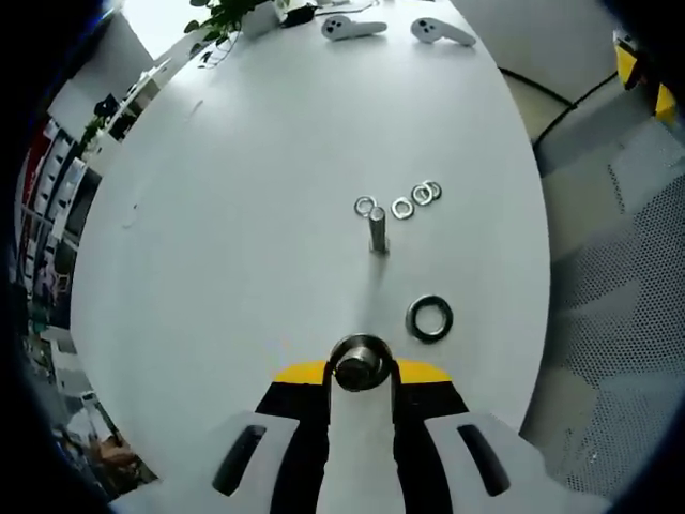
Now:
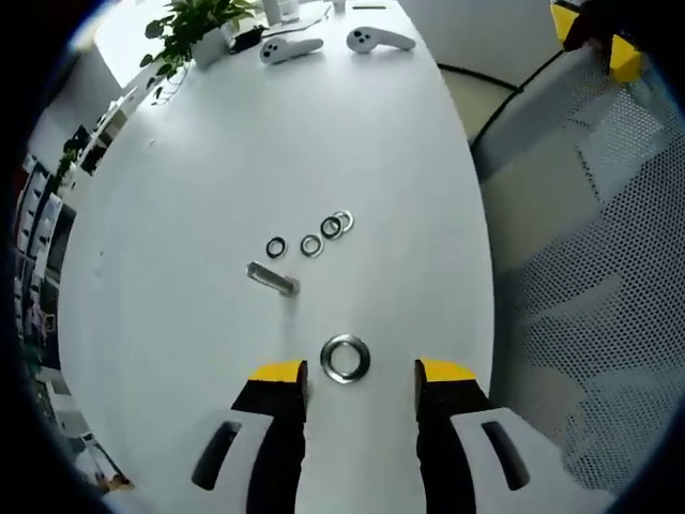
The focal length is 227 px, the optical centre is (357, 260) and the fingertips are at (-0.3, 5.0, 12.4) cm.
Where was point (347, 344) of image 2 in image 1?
[434, 304]
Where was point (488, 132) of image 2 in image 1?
[546, 138]
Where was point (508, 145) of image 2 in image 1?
[563, 152]
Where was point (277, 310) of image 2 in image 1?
[365, 267]
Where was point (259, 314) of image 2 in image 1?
[344, 270]
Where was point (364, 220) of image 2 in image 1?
[450, 192]
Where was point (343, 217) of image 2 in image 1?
[431, 187]
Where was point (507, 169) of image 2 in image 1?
[560, 172]
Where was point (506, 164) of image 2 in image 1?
[559, 168]
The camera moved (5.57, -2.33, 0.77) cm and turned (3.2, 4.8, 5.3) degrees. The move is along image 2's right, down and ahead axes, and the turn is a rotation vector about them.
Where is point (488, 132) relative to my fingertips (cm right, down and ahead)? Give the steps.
Match in image 1: (546, 138)
Lens distortion: too large to triangulate
Depth ≈ 18.5 cm
Right of the camera ≈ 14.1 cm
Down from the camera ≈ -13.8 cm
From the fingertips = (right, down, depth) − fingertips = (14.1, -13.8, 18.5) − (-0.3, 5.0, 12.4) = (14.4, -18.8, 6.1) cm
Between the fingers? no
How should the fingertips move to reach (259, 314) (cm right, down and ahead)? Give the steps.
Match in image 1: (344, 270)
Lens distortion: too large to triangulate
Depth ≈ 16.9 cm
Right of the camera ≈ -7.9 cm
Down from the camera ≈ 4.4 cm
From the fingertips = (right, down, depth) − fingertips = (-7.9, 4.4, 16.9) − (-0.3, 5.0, 12.4) = (-7.6, -0.6, 4.5) cm
Between the fingers? no
